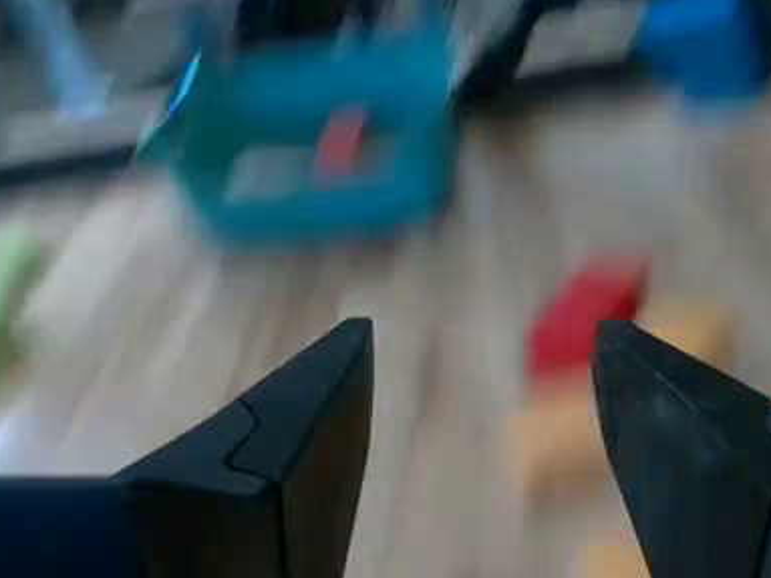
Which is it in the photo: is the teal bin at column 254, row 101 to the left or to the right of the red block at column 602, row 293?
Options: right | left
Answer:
left
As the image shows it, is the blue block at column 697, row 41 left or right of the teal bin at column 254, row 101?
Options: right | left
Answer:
right
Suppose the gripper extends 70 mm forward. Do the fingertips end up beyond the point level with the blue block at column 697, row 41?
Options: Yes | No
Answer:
No
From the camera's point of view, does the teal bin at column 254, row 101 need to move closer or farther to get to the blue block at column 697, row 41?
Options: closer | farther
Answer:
closer
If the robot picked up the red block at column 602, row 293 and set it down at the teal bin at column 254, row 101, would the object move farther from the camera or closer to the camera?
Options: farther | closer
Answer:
farther
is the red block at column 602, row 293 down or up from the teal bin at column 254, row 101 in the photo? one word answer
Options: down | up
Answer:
down
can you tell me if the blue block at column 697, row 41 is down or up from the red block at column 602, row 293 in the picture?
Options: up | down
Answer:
up
